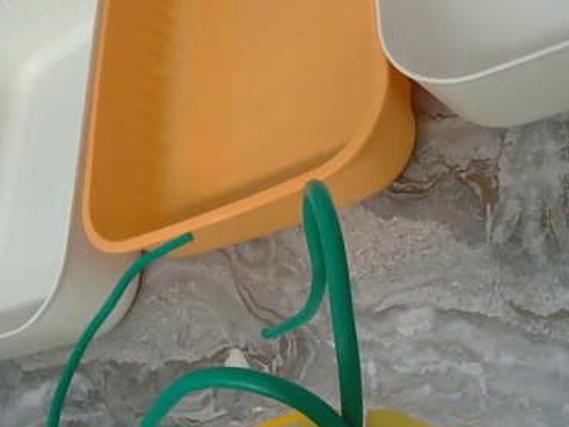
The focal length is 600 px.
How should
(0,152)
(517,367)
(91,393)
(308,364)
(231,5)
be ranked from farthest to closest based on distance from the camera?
(0,152) → (231,5) → (91,393) → (308,364) → (517,367)

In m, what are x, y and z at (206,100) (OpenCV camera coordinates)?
(-0.062, -0.092, 0.499)

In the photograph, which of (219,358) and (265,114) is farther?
(265,114)

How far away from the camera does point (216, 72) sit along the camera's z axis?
1.650ft

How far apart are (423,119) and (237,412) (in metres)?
0.221

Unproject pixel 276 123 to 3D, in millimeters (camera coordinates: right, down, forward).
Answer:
(-5, -66, 442)

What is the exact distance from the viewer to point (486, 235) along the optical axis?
320 millimetres

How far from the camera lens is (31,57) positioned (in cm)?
69.6

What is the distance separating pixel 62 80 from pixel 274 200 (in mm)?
429

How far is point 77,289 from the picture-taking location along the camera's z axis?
433 millimetres

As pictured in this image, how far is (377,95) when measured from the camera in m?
0.303

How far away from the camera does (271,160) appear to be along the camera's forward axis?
434mm

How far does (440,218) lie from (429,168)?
3.4cm

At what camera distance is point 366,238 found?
368 mm

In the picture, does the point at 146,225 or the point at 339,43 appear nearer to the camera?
the point at 339,43

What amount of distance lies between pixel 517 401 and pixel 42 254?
0.455 m

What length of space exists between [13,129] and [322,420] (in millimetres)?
691

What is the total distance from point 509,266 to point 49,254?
428mm

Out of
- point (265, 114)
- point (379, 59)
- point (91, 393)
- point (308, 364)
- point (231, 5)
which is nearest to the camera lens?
point (379, 59)

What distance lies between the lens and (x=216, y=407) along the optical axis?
15.81 inches

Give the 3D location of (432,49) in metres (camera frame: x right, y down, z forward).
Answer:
(0.087, -0.096, 0.346)

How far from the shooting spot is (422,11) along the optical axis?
1.163ft

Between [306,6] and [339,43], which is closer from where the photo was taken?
[339,43]
